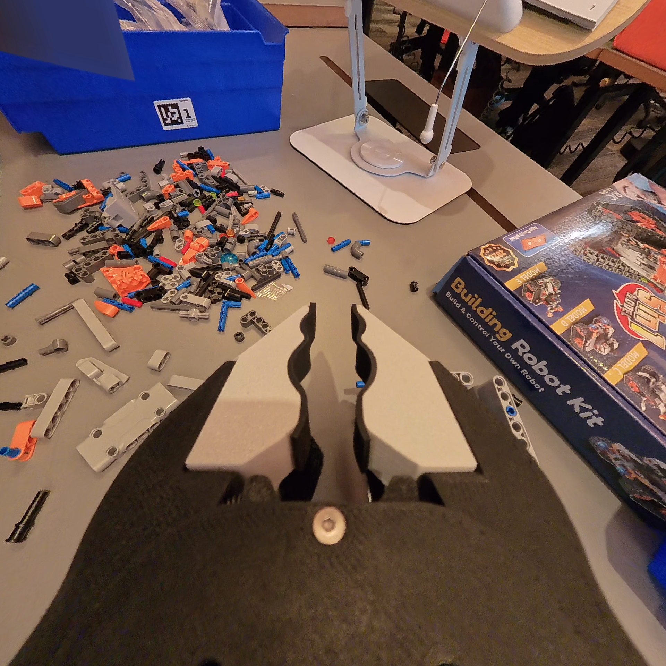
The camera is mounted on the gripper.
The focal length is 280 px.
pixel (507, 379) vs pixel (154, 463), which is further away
Pixel (507, 379).
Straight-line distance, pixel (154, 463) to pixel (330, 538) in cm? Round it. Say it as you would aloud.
Four centimetres.
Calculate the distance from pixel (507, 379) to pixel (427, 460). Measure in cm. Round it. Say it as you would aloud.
Twenty-two centimetres.
